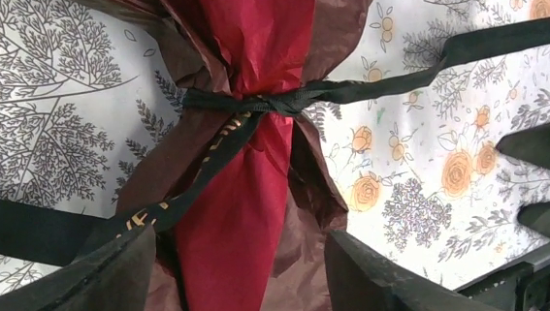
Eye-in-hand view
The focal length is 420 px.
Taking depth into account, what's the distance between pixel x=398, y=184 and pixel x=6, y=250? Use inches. Approx. 10.3 inches
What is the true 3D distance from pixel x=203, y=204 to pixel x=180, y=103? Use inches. Approx. 2.8 inches
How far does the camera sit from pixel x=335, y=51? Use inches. Approx. 8.1 inches
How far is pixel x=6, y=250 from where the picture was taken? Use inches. Approx. 7.2 inches
